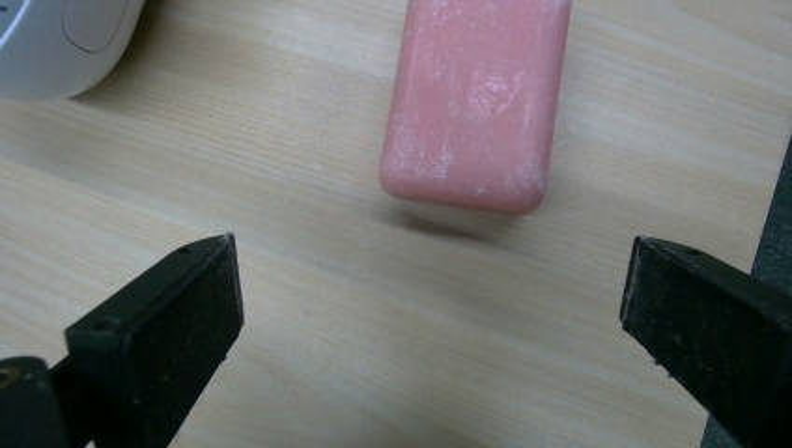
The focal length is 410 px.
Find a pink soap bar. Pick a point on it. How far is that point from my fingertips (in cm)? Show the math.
Where the fingertips would meet: pixel (427, 247), depth ≈ 11.2 cm
Pink soap bar: pixel (477, 101), depth ≈ 12.4 cm
Ahead = object depth - fingertip depth = 12.4 - 11.2 = 1.2 cm
Right of the fingertips ≈ 1.6 cm
Down from the fingertips ≈ -4.4 cm
Straight-line distance = √(ahead² + right² + down²) = √(1.2² + 1.6² + (-4.4)²) = 4.8 cm
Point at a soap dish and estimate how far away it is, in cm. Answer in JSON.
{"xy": [64, 42], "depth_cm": 12.5}
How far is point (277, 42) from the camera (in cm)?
16.5
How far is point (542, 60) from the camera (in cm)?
12.3
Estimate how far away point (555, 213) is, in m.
0.149
